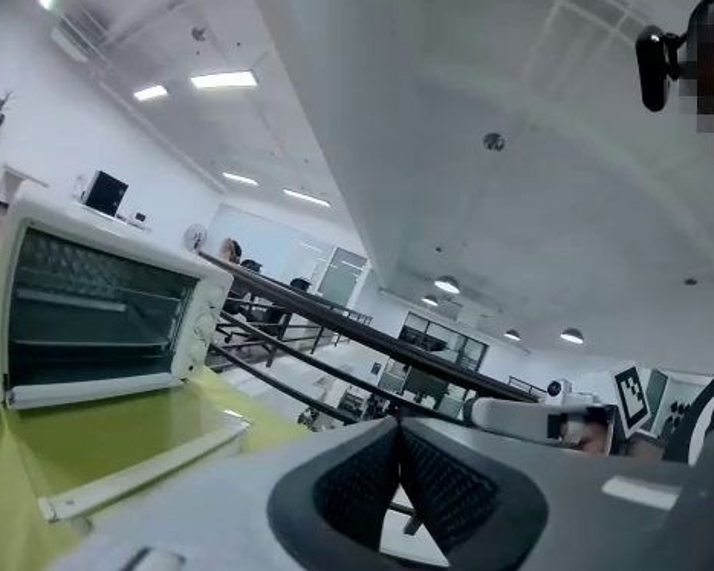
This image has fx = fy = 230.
### Distance of the spot at pixel <217, 295> from the lens in m?
Roughly 0.469 m.

### Need to know how much deeper the spot at pixel <349, 136> is than the spot at pixel <227, 266>. [m]
Roughly 0.685 m.

### how much behind the spot at pixel <340, 327> is the spot at pixel <256, 316>
[m]
Roughly 1.708 m.

### dist the spot at pixel <256, 316> to the spot at pixel <349, 136> in m?
Roughly 2.135 m.

### How far from the camera would you say the spot at pixel <213, 396> is in m?
Roughly 0.470 m.

### Estimate how far from the lens the spot at pixel <214, 293> is. [m]
Roughly 0.463 m.

### Can you measure the spot at pixel <217, 295> to the spot at pixel <227, 266> in m?
Roughly 0.773 m.

